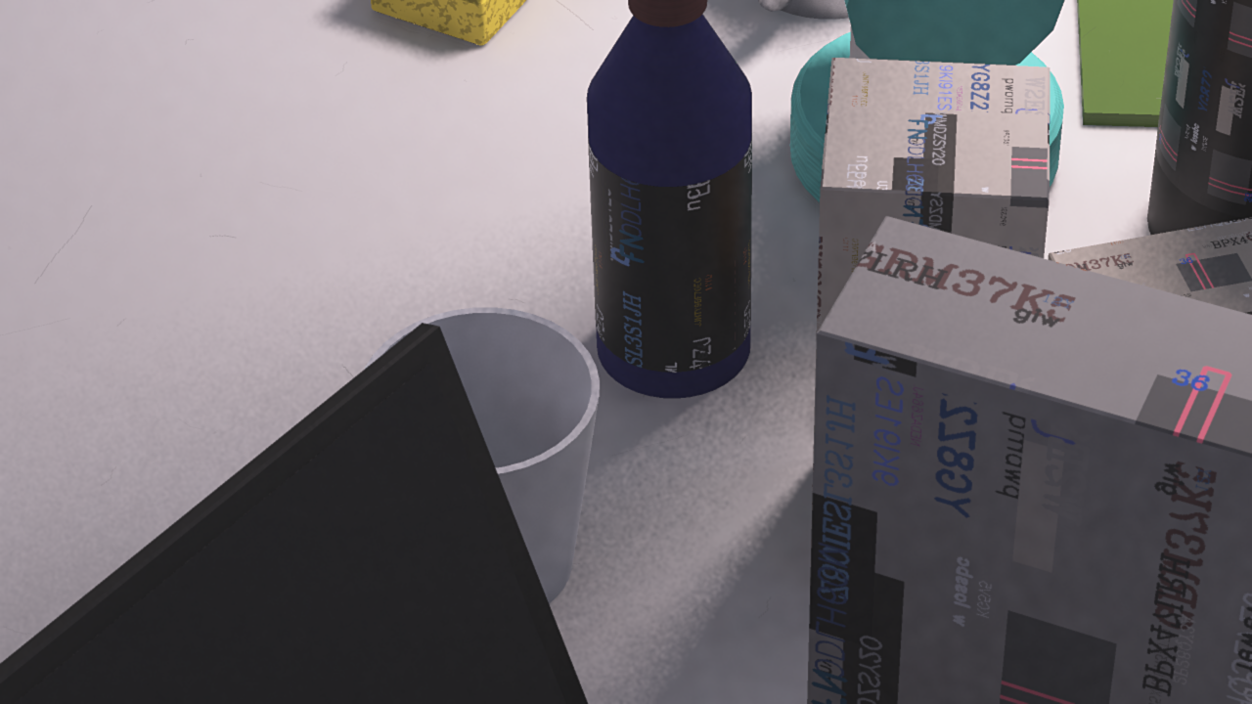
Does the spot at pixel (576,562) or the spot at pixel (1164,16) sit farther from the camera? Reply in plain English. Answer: The spot at pixel (1164,16) is farther.
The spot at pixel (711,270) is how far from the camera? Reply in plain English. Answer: It's 1.22 metres away.
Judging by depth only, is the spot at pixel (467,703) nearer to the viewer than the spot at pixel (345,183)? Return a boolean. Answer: True
